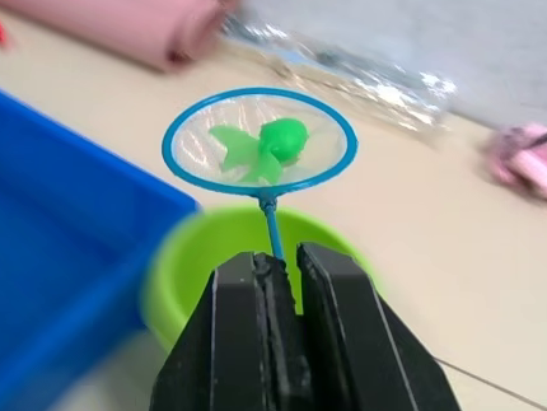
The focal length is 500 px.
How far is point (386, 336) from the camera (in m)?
0.066
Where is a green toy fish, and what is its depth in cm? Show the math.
Pixel: (279, 144)
Edge pixels: (225, 157), (303, 148)
Apparent size = sqrt((303 - 225)^2 + (157 - 148)^2) = 79 px
Real size ≈ 3.0 cm
Depth = focal length * real size / apparent size = 500 * 3.0 / 79 = 19.0 cm
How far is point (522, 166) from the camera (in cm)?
53.4
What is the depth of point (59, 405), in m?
0.265
